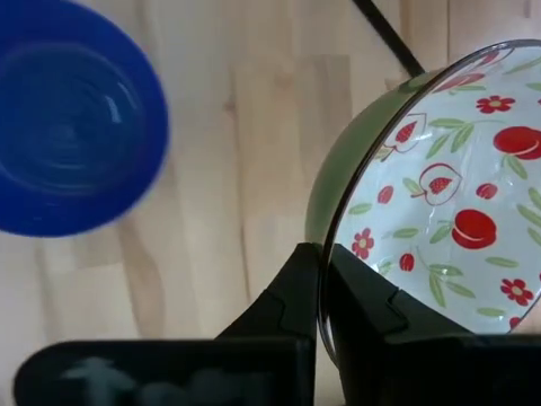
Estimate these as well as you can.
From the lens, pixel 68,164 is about 23.1cm away.
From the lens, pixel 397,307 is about 6.6cm away.
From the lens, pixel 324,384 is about 29.0cm away.
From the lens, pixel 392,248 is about 14.8cm away.
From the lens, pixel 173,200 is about 25.6cm away.
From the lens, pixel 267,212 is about 27.5cm away.
